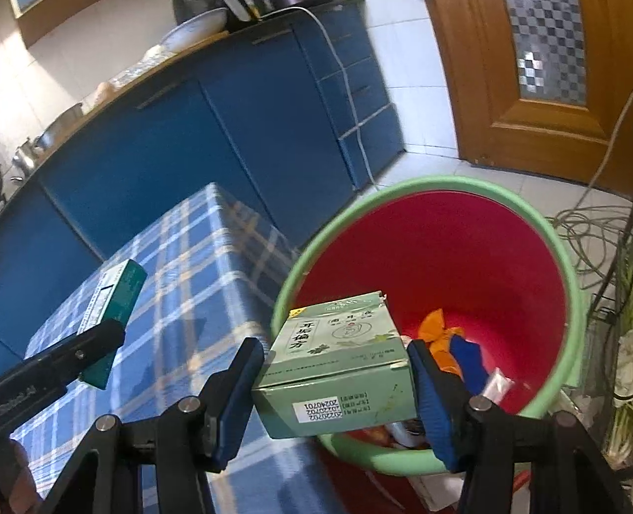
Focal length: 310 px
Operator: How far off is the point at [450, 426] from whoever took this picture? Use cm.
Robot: 6.4cm or so.
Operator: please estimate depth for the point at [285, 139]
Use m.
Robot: It's about 0.903m away.
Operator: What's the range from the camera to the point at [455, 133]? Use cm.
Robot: I'd estimate 106.3cm.
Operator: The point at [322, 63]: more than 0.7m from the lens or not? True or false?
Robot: True.
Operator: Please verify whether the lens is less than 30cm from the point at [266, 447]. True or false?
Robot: True.
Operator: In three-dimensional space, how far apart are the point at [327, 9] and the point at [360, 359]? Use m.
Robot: It comes to 1.155m.
